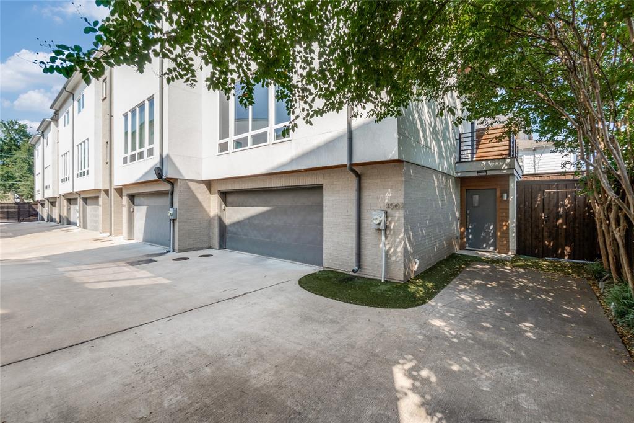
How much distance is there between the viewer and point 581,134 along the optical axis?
4.88 metres

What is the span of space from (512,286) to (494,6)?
16.5 ft

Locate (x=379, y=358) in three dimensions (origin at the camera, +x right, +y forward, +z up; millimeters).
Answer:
(686, 2910, -1622)

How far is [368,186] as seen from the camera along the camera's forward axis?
6.13m

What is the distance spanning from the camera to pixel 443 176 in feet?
26.4

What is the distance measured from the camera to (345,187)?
256 inches

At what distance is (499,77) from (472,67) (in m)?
0.61

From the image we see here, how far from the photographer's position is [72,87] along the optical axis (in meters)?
18.1

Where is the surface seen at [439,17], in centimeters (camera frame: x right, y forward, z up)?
(164, 353, 259)

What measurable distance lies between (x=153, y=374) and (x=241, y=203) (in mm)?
7093

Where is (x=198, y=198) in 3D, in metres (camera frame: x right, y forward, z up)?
(-4.38, 9.75, 0.47)

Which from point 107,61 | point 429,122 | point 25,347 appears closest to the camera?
point 107,61

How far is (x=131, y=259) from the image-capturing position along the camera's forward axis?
326 inches

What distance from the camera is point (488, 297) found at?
486cm

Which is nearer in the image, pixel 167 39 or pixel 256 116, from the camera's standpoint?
pixel 167 39

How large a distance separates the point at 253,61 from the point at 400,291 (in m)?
4.66

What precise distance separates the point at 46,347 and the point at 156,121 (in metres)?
8.25

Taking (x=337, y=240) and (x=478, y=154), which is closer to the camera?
(x=337, y=240)

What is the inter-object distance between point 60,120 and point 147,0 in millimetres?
26964

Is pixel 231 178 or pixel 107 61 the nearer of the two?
pixel 107 61

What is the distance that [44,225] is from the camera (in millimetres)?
22547

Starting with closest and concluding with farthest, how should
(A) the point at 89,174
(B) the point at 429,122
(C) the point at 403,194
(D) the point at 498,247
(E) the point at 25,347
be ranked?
(E) the point at 25,347 → (C) the point at 403,194 → (B) the point at 429,122 → (D) the point at 498,247 → (A) the point at 89,174

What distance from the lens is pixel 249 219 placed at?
911 cm
